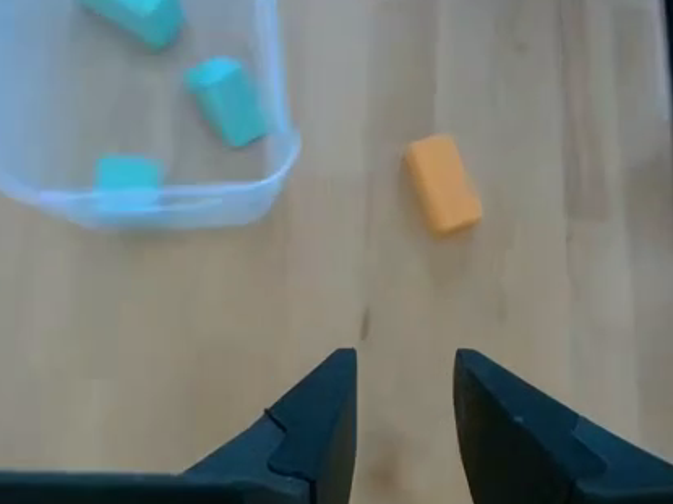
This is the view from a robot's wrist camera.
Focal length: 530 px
- Swinging the camera to the left, is the white plastic tub @ (86, 101) lost from view earlier or later than the middle of the current shot?
- Later.
- Is the white plastic tub @ (86, 101) lost if only the right half of the frame is kept?
- Yes.
